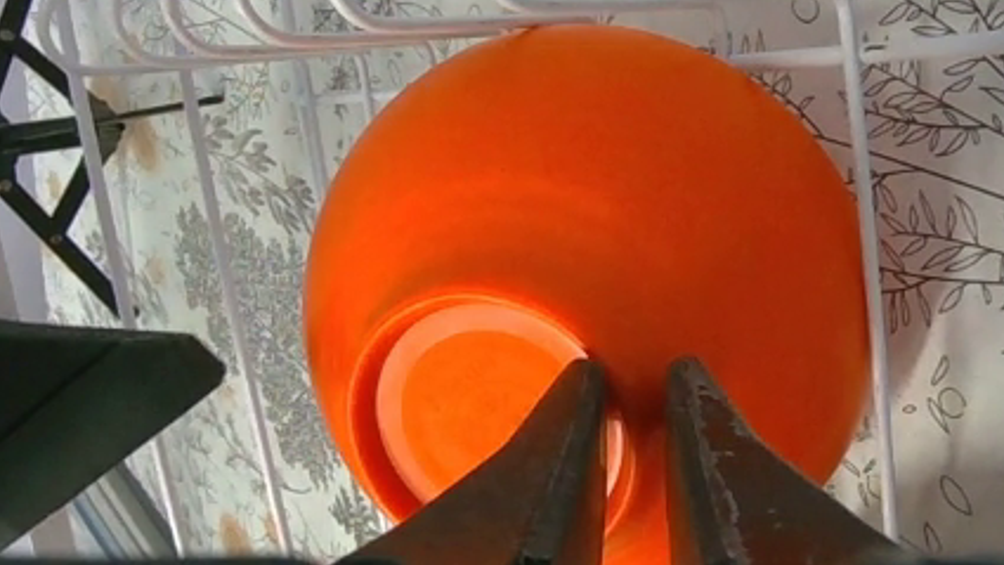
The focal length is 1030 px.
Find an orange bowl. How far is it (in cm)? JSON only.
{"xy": [587, 204], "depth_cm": 15.5}
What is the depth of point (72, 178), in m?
0.470
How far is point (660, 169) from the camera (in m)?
0.158
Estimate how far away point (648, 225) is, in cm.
15.4
